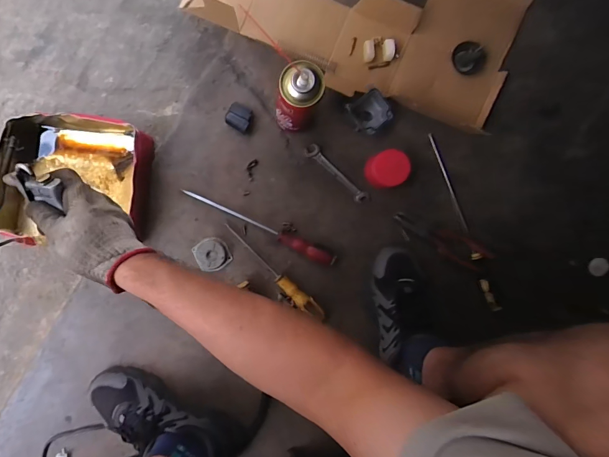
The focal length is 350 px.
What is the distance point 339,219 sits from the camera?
692mm

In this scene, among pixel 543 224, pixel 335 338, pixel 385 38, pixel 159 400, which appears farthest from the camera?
pixel 543 224

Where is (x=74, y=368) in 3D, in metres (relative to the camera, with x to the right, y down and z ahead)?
(-0.437, 0.266, 0.636)

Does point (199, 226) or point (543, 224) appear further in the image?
point (543, 224)

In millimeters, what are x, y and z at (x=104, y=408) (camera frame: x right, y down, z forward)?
(-354, 318, 596)

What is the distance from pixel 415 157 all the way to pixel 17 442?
94.6 centimetres

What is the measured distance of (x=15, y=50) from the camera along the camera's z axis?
0.66 m

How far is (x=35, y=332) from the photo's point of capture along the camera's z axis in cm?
63.7

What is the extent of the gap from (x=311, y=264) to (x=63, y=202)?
44.5cm

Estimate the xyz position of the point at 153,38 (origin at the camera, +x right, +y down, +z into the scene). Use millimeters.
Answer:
(-292, -367, 659)

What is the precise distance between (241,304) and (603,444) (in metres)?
0.26

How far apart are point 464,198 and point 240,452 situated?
64.8 cm

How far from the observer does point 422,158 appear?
714 millimetres

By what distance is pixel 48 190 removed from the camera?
13.10 inches

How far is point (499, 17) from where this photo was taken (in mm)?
698

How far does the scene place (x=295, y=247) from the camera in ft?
2.18

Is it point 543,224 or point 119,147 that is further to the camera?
point 543,224

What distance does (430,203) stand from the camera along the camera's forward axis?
72.7 cm

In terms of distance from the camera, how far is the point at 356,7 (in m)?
0.66

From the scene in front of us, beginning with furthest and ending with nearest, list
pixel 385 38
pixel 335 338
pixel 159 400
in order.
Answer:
pixel 385 38 → pixel 159 400 → pixel 335 338

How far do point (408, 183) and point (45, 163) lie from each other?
70.8 centimetres

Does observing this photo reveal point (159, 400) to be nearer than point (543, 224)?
Yes

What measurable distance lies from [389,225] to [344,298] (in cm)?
16.7
